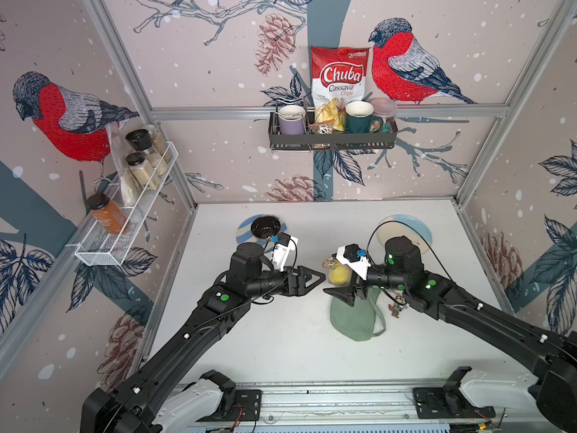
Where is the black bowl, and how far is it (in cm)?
(262, 224), 107.6 cm
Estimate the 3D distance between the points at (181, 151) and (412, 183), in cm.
97.2
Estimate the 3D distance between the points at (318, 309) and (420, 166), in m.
0.733
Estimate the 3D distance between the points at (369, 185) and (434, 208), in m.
0.288
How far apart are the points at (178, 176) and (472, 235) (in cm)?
122.9
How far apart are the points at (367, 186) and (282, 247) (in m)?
0.690
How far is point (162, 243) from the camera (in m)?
1.155
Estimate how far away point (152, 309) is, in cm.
97.9
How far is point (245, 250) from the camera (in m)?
0.586
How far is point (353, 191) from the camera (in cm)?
125.0
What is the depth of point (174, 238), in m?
1.159
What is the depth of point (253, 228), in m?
1.073
